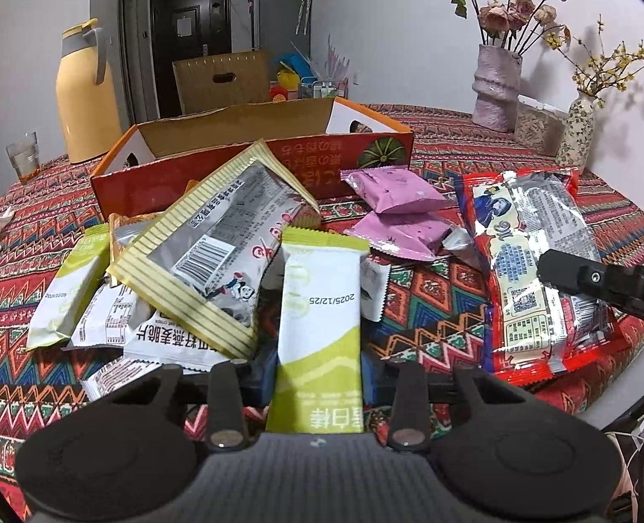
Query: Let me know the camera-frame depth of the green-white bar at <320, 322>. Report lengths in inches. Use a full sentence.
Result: In this image, the depth of the green-white bar at <320, 322> is roughly 5.6 in.
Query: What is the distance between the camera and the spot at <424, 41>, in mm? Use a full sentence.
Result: From the lens, the spot at <424, 41> is about 1045 mm away.
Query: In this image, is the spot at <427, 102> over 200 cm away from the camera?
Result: No
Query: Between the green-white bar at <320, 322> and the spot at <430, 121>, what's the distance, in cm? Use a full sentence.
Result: The distance separating the green-white bar at <320, 322> and the spot at <430, 121> is roughly 68.8 cm.
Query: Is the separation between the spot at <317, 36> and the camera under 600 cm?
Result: Yes
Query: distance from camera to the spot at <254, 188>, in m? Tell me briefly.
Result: The spot at <254, 188> sits 0.219 m from the camera.
